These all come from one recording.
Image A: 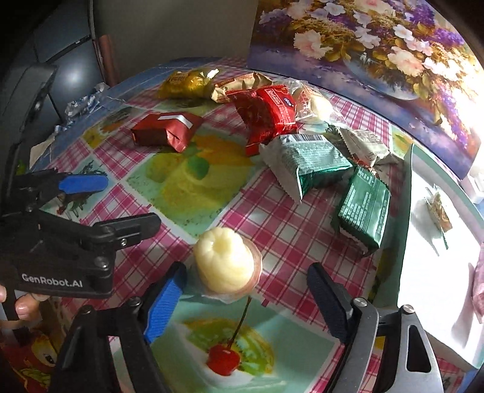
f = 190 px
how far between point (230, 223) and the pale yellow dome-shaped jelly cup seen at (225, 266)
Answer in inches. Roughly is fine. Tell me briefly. Just about 2 inches.
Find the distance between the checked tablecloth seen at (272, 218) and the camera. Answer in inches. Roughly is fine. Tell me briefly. 6 inches, roughly.
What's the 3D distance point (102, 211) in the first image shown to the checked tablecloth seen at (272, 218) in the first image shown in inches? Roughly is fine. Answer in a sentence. That's roughly 7 inches.
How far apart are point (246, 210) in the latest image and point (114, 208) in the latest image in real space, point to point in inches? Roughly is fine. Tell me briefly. Straight line: 5 inches.
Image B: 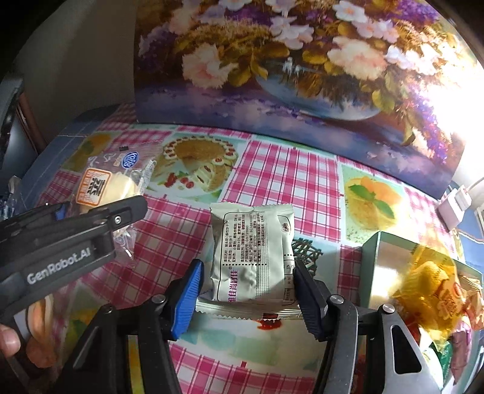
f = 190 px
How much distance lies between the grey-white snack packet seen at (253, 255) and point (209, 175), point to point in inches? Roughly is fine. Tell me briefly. About 5 inches.
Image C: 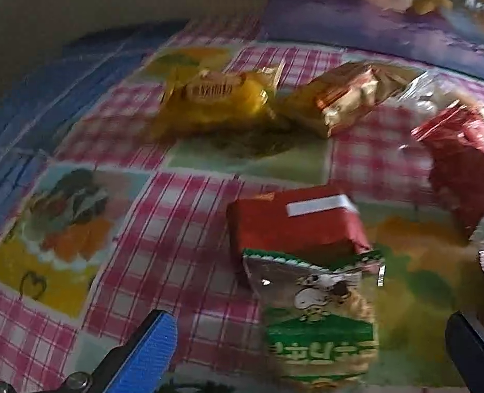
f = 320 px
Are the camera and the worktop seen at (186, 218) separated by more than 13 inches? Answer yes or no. No.
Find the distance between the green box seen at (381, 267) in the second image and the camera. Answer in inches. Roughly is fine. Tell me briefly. Maybe 6 inches.
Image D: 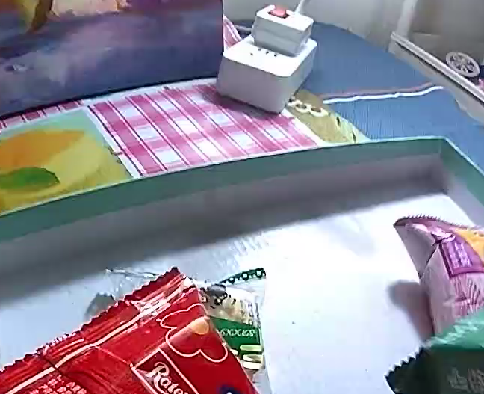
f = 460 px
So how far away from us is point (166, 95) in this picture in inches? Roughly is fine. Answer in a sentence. Point (166, 95) sits about 13 inches away.
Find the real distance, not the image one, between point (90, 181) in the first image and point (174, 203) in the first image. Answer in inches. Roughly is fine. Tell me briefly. Close to 4 inches.
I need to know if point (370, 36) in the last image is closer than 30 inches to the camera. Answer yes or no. Yes.
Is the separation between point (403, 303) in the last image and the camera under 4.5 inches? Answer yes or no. No.
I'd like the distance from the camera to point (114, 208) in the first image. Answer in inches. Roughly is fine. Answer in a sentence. I'd estimate 6 inches.
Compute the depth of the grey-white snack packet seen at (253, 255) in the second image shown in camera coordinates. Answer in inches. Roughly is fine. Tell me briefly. Roughly 4 inches.
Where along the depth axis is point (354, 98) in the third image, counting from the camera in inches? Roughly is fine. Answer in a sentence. That's 9 inches.
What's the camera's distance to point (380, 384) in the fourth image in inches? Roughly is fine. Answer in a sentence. It's 7 inches away.
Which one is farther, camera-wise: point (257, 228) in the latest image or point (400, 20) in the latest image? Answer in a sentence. It would be point (400, 20) in the latest image.
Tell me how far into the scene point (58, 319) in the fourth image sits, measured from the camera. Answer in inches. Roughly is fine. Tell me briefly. Close to 7 inches.
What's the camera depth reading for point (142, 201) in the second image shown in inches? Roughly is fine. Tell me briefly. Roughly 5 inches.
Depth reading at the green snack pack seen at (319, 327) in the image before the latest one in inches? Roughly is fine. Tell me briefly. About 5 inches from the camera.
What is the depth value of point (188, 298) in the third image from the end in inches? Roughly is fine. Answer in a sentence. The camera is 3 inches from point (188, 298) in the third image from the end.
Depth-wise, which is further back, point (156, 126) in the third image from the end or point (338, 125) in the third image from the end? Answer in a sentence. It would be point (156, 126) in the third image from the end.
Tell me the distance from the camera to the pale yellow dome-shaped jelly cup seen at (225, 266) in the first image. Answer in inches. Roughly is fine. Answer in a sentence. It's 4 inches away.
